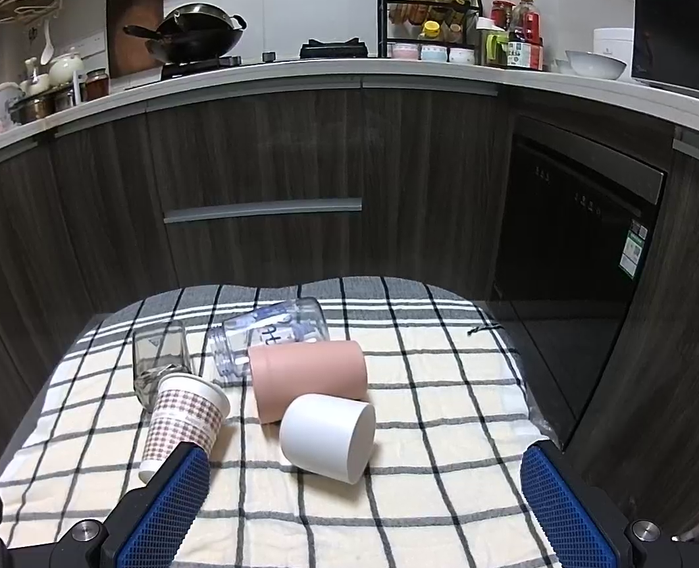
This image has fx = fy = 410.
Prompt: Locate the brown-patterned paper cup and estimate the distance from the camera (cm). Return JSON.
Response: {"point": [181, 424], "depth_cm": 29.7}

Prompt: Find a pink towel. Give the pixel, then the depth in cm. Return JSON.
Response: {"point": null, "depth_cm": null}

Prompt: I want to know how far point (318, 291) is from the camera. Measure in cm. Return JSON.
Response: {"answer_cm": 58.2}

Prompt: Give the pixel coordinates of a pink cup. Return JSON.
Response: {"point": [310, 381]}

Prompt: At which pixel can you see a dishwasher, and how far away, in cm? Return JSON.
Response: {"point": [576, 249], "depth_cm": 68.9}

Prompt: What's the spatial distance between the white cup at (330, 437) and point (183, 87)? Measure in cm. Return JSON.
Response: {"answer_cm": 98.5}

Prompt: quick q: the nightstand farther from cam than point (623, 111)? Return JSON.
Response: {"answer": null}

